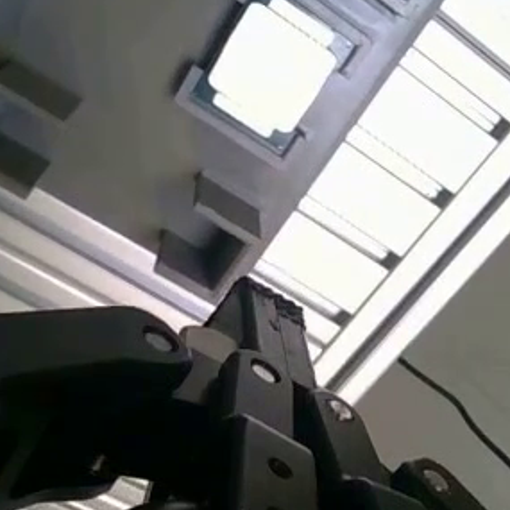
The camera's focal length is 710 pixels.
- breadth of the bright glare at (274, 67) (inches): 1.7
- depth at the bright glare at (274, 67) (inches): 11.3
